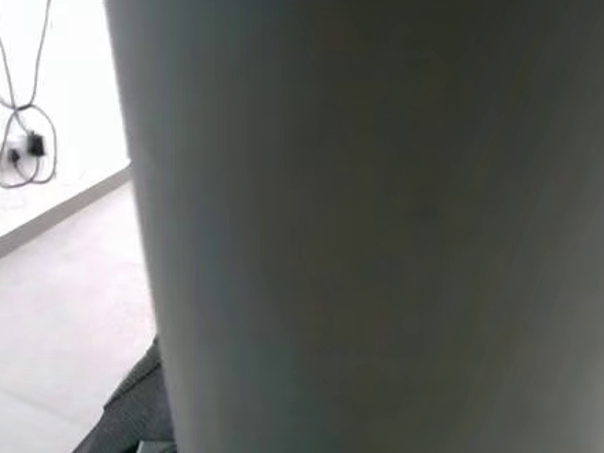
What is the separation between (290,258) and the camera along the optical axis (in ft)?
0.15

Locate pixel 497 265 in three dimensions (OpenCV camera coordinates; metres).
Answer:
(0.016, 0.003, 0.045)

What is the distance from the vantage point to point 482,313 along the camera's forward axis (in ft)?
0.15

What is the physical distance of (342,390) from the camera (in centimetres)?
5.2

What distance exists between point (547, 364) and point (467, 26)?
0.03 meters

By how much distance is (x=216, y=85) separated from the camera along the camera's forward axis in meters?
0.04

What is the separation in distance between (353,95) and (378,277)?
0.59 inches

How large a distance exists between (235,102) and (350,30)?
0.42 inches

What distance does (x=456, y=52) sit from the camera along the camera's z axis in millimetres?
39

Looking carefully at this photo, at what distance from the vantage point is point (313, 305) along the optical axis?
0.05 meters

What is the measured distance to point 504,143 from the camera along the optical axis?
0.04 metres

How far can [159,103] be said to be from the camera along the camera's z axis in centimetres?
4.9

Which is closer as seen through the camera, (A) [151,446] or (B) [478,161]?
(B) [478,161]

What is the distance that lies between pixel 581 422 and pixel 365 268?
27 mm

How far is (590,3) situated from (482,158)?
0.48 inches

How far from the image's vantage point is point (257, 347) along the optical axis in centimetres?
5.2

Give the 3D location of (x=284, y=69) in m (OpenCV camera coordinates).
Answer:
(-0.001, -0.012, 0.042)

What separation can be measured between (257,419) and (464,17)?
41mm

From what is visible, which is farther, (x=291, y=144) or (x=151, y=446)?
(x=151, y=446)

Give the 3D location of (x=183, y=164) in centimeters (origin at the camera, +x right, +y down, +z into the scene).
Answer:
(-1.0, -0.6, 4.9)
